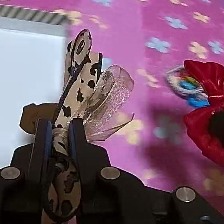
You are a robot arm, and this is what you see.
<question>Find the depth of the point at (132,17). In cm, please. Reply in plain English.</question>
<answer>39.9 cm.</answer>
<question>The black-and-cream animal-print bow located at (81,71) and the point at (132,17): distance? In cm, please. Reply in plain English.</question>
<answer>Approximately 29.9 cm.</answer>
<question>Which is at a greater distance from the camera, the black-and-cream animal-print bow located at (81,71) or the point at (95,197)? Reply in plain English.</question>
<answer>The black-and-cream animal-print bow located at (81,71) is the more distant one.</answer>
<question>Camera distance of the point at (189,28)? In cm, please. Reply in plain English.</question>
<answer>Approximately 43.9 cm.</answer>
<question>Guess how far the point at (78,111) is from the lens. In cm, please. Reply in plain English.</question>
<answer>It's 13.9 cm away.</answer>
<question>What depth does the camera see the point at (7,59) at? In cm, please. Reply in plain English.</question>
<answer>27.1 cm.</answer>
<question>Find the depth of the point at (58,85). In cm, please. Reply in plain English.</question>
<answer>It's roughly 27.6 cm from the lens.</answer>
